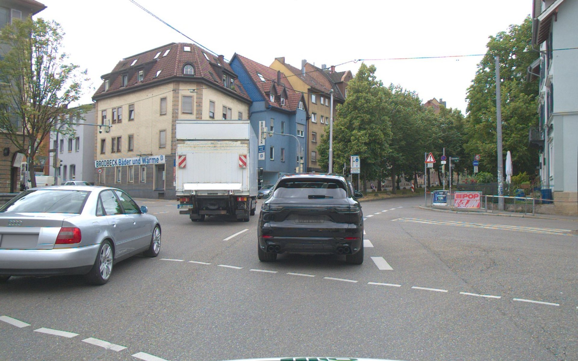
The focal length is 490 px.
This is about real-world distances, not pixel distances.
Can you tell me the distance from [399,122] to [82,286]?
4794cm

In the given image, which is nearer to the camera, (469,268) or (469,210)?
(469,268)

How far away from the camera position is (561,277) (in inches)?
321

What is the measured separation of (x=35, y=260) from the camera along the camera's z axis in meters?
5.63

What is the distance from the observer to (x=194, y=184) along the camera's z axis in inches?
646

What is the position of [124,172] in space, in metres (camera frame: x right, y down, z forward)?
(-18.67, -0.52, 53.67)

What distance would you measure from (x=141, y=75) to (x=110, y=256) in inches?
1912

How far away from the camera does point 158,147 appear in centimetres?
4963

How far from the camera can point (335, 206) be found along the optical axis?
818 cm

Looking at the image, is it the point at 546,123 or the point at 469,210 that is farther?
the point at 546,123

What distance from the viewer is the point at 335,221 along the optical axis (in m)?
8.07

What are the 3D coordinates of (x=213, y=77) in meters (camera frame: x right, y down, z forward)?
(-8.49, -10.13, 51.41)

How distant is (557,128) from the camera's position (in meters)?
28.5

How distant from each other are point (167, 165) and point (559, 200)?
116 feet

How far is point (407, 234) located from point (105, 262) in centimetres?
973

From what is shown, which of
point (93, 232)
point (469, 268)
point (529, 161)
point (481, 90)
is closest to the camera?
point (93, 232)

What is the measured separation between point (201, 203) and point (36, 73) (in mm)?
18651

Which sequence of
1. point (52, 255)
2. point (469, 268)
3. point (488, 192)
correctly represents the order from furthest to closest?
point (488, 192)
point (469, 268)
point (52, 255)

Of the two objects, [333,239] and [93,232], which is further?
[333,239]

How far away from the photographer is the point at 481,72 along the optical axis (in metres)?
55.4

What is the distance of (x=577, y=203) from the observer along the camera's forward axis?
27.8 metres

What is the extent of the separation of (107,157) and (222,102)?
15.2 metres

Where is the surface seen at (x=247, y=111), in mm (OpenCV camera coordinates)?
(-5621, -7646, 59223)
